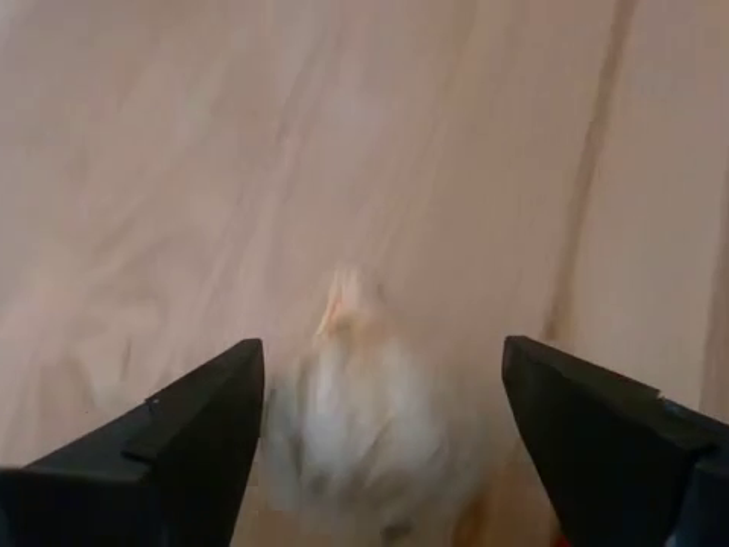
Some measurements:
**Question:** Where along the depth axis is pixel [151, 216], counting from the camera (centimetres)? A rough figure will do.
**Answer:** Around 14 centimetres.

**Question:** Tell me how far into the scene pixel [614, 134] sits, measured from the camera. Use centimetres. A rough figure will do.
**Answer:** Around 17 centimetres.

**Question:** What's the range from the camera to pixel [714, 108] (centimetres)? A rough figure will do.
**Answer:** Around 18 centimetres.

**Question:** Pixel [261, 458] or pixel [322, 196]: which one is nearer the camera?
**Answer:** Pixel [261, 458].

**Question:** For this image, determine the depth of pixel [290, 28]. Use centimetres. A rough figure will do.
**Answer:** Around 16 centimetres.

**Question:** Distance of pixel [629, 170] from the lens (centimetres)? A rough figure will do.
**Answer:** Around 16 centimetres.

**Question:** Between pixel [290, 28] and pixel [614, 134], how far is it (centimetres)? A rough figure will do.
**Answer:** Around 11 centimetres.

